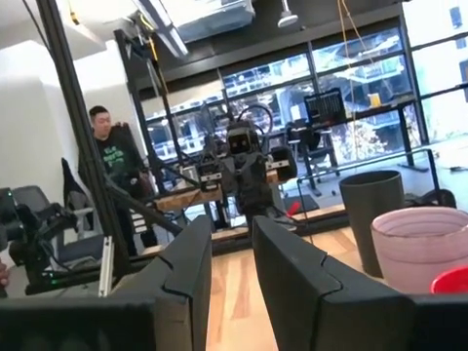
<question>What is the Euclidean distance from the gripper fingertips to the black tumbler?</question>
<answer>About 35 centimetres</answer>
<question>Give me the in-plane correction for aiming the gripper at the pale purple cup.</question>
<answer>Right 18 centimetres, down 10 centimetres</answer>
<question>Tell me whether the jaws would still fall short of the pale purple cup once pushed 7 centimetres along their axis.</question>
<answer>Yep</answer>
